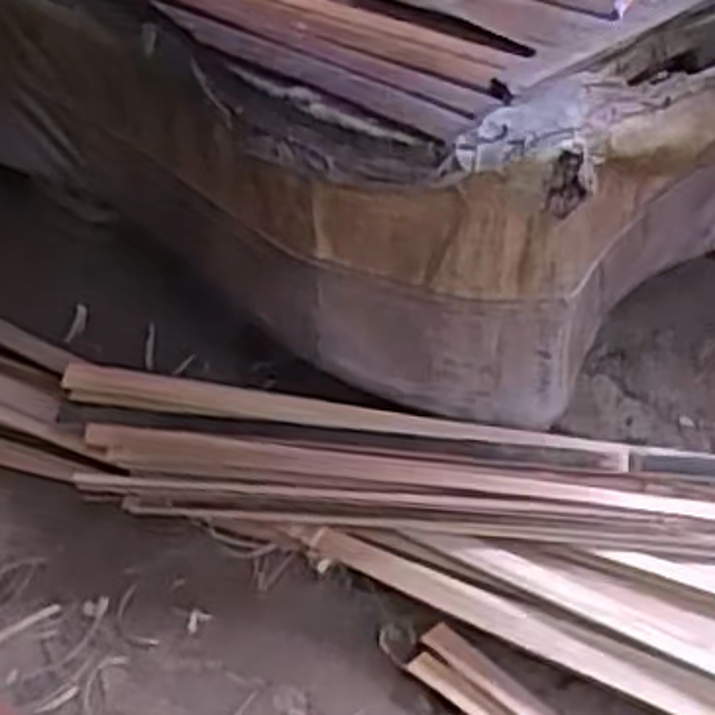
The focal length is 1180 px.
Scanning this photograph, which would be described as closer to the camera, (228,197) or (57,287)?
(228,197)

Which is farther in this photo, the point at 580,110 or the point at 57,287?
the point at 57,287

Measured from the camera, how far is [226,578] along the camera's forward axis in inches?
34.25

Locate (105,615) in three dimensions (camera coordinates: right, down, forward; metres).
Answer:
(-0.174, 0.178, 0.848)

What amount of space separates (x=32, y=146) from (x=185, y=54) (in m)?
0.309

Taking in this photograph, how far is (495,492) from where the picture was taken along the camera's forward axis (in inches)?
32.52

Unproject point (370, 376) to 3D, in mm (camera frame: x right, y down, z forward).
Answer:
(10, 13, 882)

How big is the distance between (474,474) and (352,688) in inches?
6.43

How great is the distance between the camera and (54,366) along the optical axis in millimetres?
1010

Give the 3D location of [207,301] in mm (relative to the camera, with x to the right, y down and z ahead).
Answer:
(-136, -52, 1081)

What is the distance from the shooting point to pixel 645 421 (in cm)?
101.2

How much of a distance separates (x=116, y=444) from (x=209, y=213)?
0.199m

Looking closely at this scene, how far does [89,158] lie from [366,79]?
14.84 inches

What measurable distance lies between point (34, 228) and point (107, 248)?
0.400 ft

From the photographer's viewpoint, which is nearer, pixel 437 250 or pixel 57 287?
pixel 437 250

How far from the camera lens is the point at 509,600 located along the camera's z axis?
2.585 feet

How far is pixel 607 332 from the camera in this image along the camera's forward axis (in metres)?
1.111

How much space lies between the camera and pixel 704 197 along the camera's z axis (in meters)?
0.966

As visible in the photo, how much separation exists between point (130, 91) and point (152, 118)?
0.112ft

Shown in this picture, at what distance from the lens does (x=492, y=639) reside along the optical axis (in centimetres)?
78.1

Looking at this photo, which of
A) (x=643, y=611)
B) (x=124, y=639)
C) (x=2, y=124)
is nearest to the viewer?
(x=643, y=611)

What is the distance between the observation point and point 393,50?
851 mm

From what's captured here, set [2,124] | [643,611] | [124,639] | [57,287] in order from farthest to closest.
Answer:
[57,287], [2,124], [124,639], [643,611]
